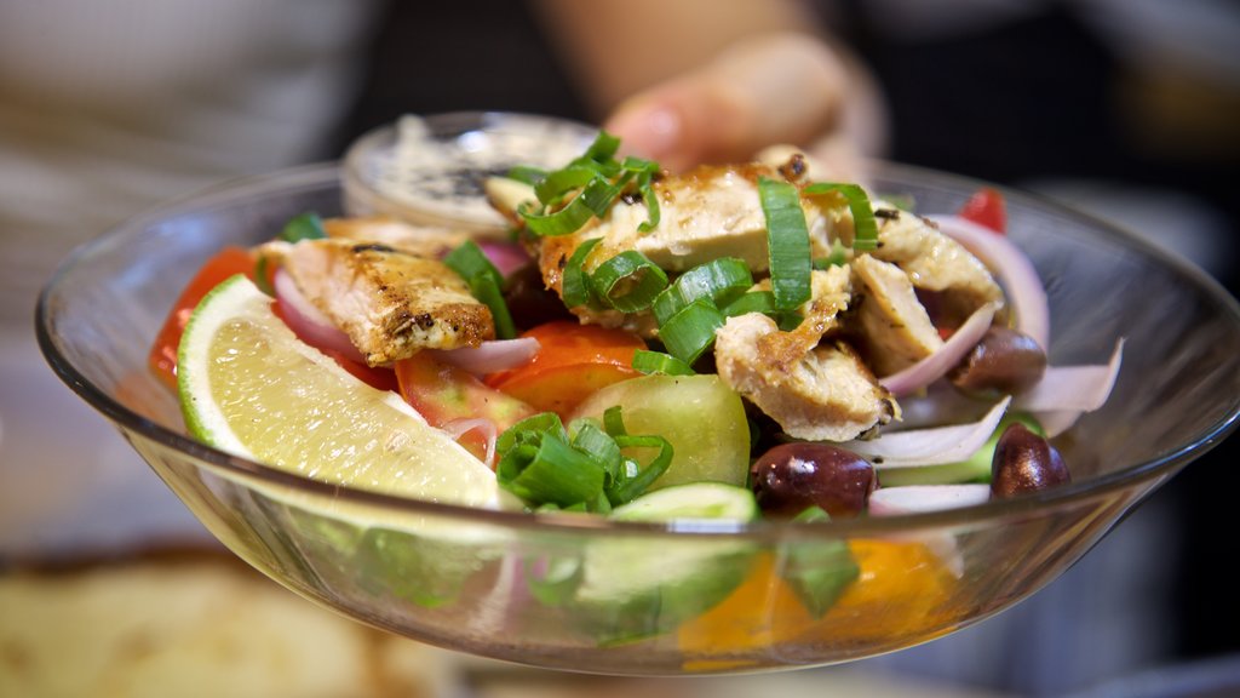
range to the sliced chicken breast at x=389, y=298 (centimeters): 29.3
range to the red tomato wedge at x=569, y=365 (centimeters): 29.4
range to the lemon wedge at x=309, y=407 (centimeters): 29.2
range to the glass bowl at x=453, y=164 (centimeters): 44.1
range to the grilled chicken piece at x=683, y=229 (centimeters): 30.4
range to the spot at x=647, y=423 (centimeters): 28.4
